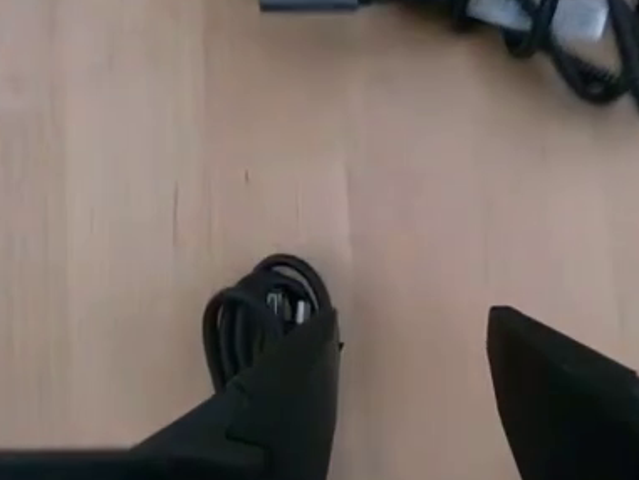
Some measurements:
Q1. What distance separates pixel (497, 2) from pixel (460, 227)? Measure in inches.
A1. 3.0 inches

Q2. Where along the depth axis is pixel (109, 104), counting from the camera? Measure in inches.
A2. 7.4 inches

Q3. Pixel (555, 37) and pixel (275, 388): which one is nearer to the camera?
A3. Pixel (275, 388)

